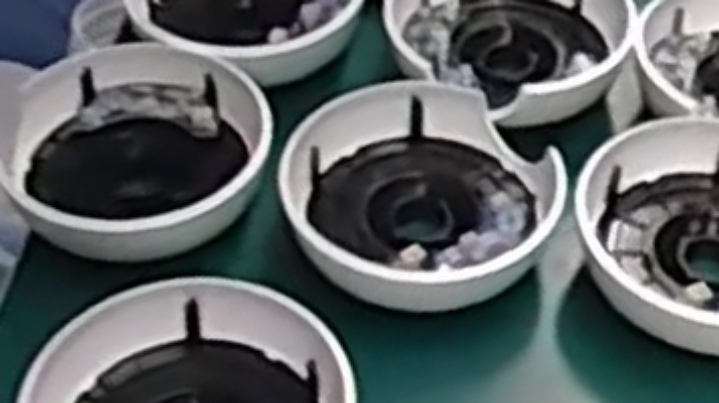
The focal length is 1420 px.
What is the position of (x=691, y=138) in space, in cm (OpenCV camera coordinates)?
(14.6, -2.8, 62.4)

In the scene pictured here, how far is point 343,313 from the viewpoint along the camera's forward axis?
1.898ft

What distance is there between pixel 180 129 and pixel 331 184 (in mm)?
78

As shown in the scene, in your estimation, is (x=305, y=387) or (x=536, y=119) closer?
(x=305, y=387)

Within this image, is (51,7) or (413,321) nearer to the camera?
(413,321)

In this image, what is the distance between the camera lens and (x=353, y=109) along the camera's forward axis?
0.632 metres

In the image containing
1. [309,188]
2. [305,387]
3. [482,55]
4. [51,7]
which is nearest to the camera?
[305,387]

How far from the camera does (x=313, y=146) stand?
613mm

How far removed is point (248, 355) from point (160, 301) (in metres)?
0.041

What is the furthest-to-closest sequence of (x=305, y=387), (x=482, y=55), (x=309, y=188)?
(x=482, y=55), (x=309, y=188), (x=305, y=387)

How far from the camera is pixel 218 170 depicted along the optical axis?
61.7 cm

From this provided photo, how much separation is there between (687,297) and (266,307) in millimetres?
166

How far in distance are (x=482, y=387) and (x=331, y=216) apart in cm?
9.9

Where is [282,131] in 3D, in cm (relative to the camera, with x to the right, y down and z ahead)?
(-3.3, -3.0, 61.0)

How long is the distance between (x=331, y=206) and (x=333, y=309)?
0.054 m

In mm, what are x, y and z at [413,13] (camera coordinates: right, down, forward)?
(27, -92, 694)

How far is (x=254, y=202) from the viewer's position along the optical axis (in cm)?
60.2

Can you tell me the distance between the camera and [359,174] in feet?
2.061

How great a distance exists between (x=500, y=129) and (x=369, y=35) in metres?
0.094

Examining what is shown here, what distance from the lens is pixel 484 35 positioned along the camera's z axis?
70.2 cm

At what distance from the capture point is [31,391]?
507 millimetres

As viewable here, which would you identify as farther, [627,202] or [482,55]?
[482,55]

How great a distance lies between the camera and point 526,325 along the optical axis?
0.593 meters
